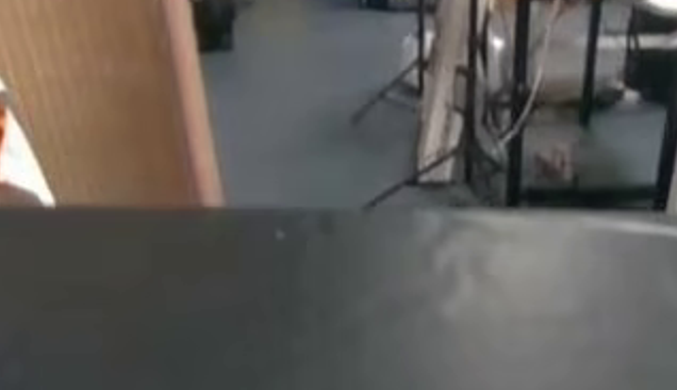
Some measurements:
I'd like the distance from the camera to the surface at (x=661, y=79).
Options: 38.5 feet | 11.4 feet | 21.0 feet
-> 11.4 feet
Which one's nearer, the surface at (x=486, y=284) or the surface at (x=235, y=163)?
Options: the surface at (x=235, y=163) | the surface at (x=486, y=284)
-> the surface at (x=486, y=284)
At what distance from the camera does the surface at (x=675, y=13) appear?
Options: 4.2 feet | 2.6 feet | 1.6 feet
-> 4.2 feet
